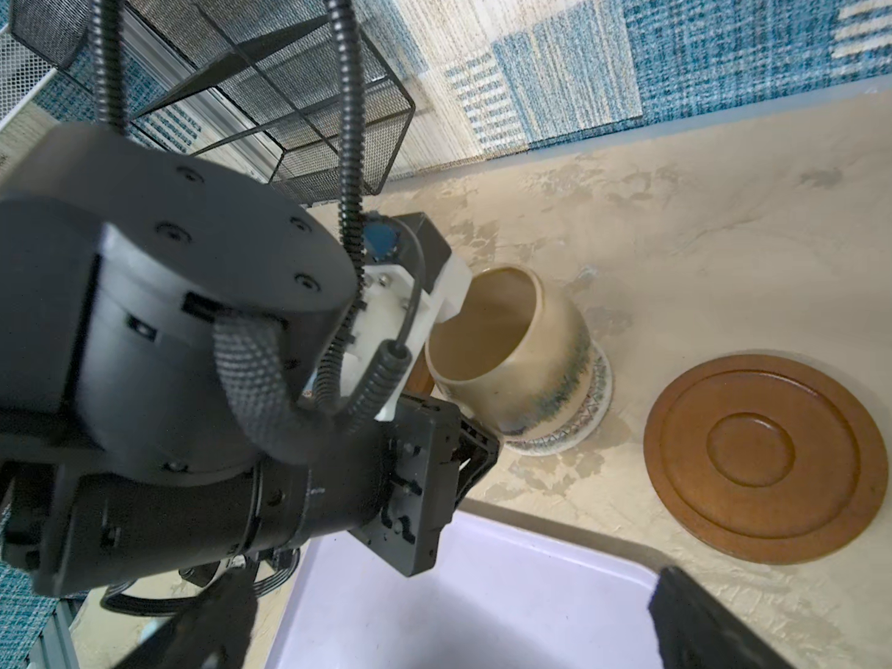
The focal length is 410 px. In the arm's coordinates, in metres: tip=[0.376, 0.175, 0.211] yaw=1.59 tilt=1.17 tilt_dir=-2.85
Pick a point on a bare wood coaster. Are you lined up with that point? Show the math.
Bare wood coaster: pixel (762, 456)
Where the gripper would land, going straight down: (633, 640)
Gap right in the image ≈ 0.091 m
Gap up in the image ≈ 0.077 m
Image right, in the arm's axes = (cos(yaw), sin(yaw)) = (cos(1.59), sin(1.59)) = (-0.019, 1.000)
Image up, in the arm's axes = (-sin(yaw), cos(yaw)) = (-1.000, -0.019)
Move = gap right * image right + gap up * image up = 0.091 * (-0.019, 1.000) + 0.077 * (-1.000, -0.019) = (-0.079, 0.090) m
New position = tip + move = (0.376, 0.175) + (-0.079, 0.090) = (0.297, 0.265) m
Length of the move = sqrt((-0.079)^2 + 0.090^2) = 0.120 m
Lined up (within 0.02 m)? 0.120 >= 0.02, so no
